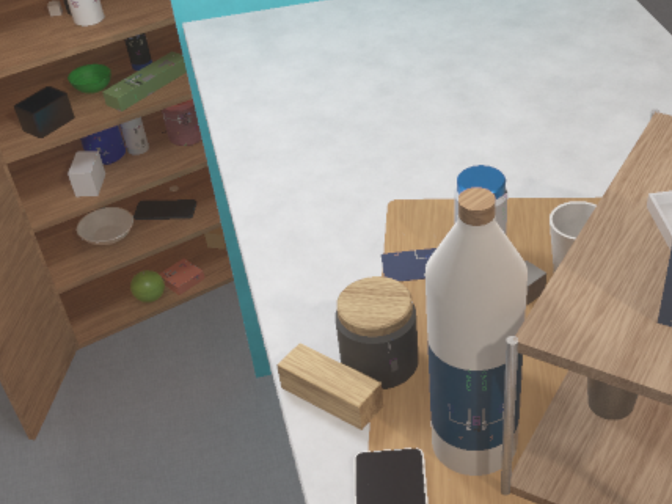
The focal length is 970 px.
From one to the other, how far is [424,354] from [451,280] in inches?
11.51

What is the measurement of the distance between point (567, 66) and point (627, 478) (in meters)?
0.80

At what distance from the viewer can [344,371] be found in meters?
1.01

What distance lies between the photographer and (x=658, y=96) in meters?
1.43

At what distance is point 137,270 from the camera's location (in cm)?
259.9

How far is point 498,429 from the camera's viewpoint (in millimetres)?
901

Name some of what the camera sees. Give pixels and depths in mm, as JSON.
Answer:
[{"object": "jar", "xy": [377, 330], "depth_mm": 978}, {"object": "bottle", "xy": [473, 336], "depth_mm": 815}]

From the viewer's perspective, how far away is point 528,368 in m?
1.04

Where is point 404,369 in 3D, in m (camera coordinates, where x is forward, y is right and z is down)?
(1.024, 0.072, 0.125)

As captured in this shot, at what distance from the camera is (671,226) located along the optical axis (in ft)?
2.86

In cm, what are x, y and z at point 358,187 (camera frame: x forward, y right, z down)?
(131.7, 3.1, -8.6)

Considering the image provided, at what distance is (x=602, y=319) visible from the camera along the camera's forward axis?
79.5cm

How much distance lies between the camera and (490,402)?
2.859ft
